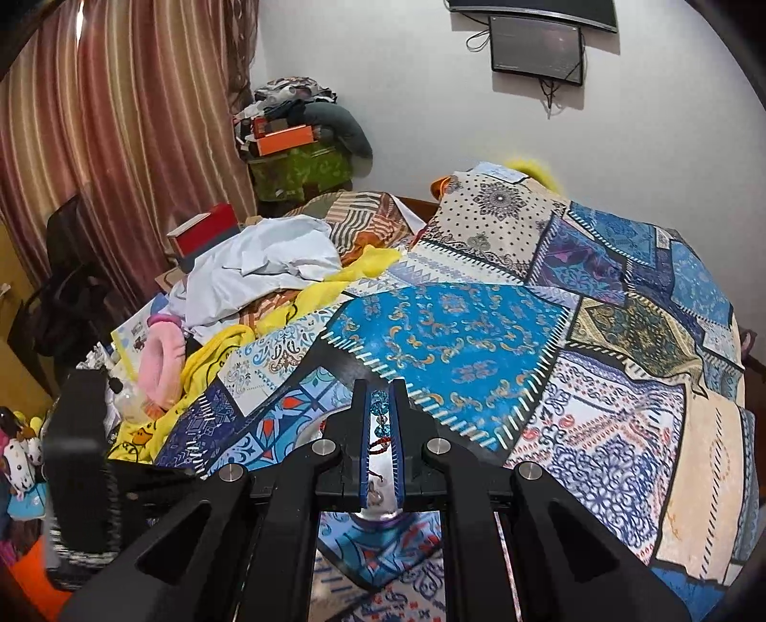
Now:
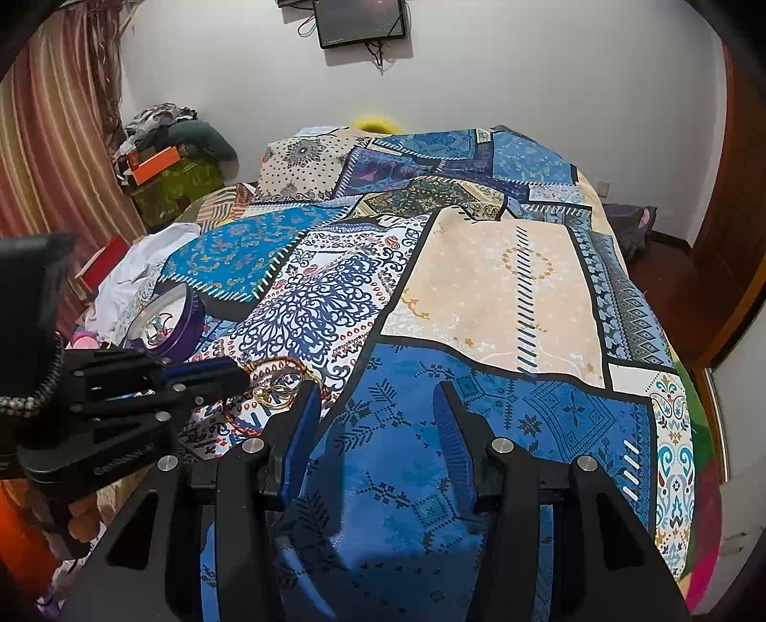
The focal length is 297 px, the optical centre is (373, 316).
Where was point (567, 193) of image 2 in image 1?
[725, 340]
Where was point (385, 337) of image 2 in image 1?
[659, 562]
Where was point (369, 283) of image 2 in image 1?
[652, 492]
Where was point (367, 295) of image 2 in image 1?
[649, 508]
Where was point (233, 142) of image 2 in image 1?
[371, 138]
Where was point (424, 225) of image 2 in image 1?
[681, 412]
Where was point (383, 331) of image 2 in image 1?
[658, 555]
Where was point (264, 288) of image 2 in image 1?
[513, 434]
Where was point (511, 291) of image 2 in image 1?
[709, 494]
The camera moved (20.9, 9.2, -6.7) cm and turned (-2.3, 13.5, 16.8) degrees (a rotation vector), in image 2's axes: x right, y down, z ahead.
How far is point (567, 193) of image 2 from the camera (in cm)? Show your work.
Same point in image 1: (725, 340)
Lens distortion: too large to triangulate
Depth by eye ≈ 45.3 cm
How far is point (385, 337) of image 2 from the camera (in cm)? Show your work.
Same point in image 1: (659, 562)
Lens distortion: too large to triangulate
Depth by eye ≈ 19.0 cm
